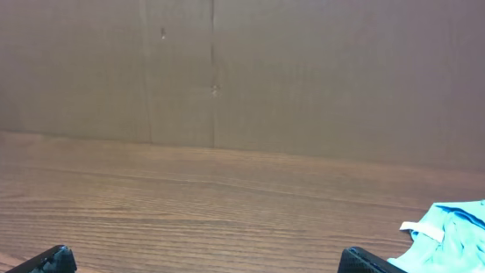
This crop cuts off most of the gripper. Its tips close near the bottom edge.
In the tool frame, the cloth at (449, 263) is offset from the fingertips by 11 inches to the right, 7 inches down and 7 inches forward.
